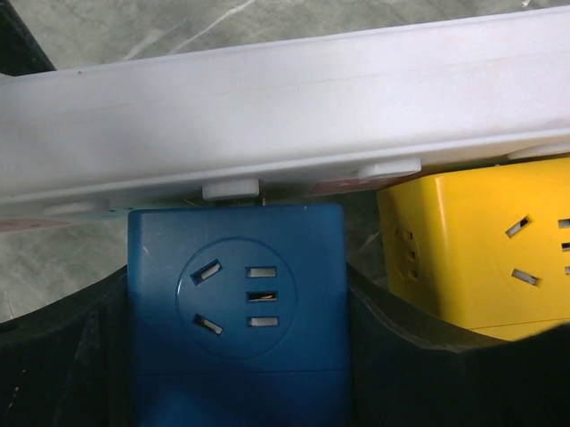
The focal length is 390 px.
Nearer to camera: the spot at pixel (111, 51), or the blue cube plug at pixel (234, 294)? I'd say the blue cube plug at pixel (234, 294).
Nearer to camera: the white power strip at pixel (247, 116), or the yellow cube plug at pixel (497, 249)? I'd say the white power strip.
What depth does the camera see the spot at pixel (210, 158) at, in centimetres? About 8.3 centimetres from the camera.
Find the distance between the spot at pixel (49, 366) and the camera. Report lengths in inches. 2.5 inches or so.
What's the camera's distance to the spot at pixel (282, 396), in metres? Somewhere near 0.096 metres.
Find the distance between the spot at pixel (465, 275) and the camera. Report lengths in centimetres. 10.8 centimetres, roughly.
